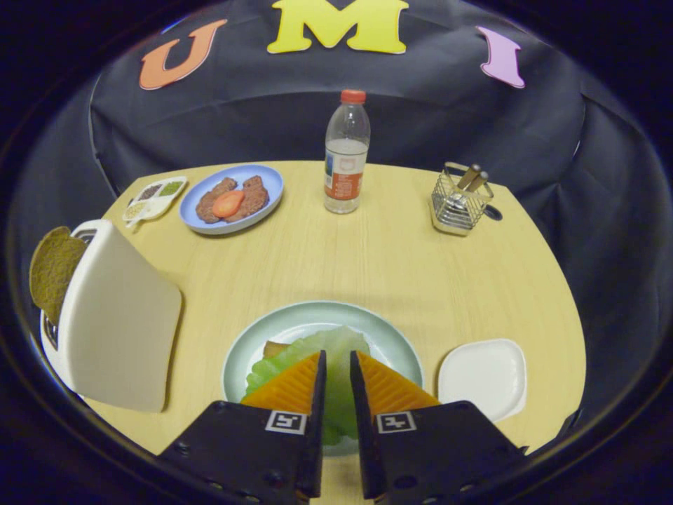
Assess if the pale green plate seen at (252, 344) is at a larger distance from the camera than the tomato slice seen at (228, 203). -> no
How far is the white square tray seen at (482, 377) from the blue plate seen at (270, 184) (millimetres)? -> 506 millimetres
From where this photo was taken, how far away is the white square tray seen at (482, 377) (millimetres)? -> 188 millimetres
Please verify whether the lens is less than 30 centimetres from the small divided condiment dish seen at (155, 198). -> no
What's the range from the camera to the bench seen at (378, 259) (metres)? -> 0.321 metres
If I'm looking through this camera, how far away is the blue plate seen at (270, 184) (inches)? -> 16.3 inches
